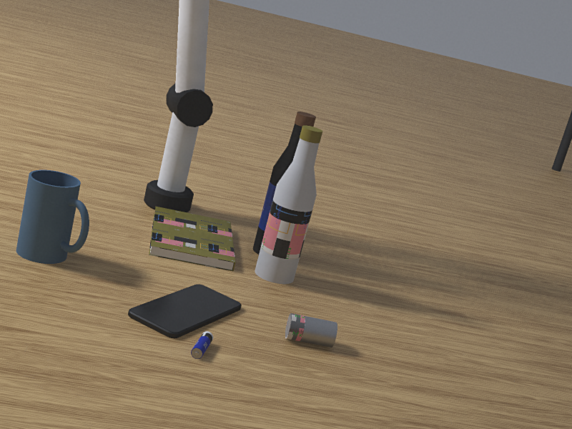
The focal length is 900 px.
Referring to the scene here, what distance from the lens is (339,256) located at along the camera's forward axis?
151.6 cm

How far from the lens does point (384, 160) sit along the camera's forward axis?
232.4cm

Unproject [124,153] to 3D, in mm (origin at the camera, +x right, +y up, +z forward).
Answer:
(-319, 121, 1788)

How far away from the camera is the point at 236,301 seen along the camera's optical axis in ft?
3.96

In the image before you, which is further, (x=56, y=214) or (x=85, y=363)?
(x=56, y=214)

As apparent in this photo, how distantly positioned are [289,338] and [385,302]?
0.868 feet

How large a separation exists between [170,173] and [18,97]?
0.67m

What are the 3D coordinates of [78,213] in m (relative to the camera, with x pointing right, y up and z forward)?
(-0.322, 0.002, 1.402)

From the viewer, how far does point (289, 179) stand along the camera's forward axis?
1.29 metres

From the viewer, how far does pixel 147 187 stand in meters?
1.51

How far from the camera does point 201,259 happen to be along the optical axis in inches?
52.06

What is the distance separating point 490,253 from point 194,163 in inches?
24.34

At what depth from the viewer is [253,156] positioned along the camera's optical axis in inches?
79.49

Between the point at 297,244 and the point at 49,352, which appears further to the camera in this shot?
the point at 297,244

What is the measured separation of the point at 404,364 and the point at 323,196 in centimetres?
71.7

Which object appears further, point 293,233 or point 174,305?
point 293,233

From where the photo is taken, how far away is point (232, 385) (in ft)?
3.30
